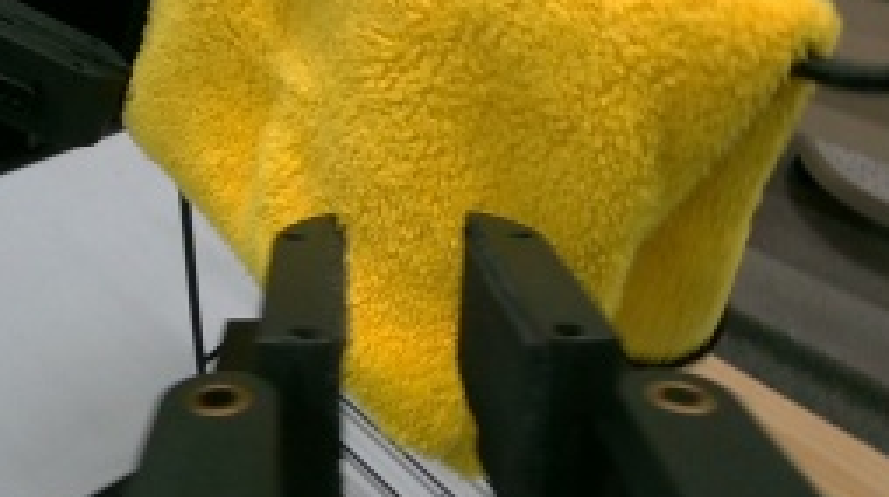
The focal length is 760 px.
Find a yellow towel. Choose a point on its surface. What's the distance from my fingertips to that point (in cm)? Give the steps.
Where the fingertips would meet: pixel (394, 271), depth ≈ 11.2 cm
Yellow towel: pixel (446, 43), depth ≈ 14.2 cm
Forward = object depth - fingertip depth = 14.2 - 11.2 = 3.0 cm
Right of the fingertips ≈ 1.2 cm
Down from the fingertips ≈ -4.1 cm
Distance = sqrt(forward^2 + right^2 + down^2) = sqrt(3.0^2 + 1.2^2 + (-4.1)^2) = 5.2 cm
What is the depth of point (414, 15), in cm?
14.3
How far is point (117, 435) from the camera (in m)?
0.377
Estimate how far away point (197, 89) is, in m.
0.184
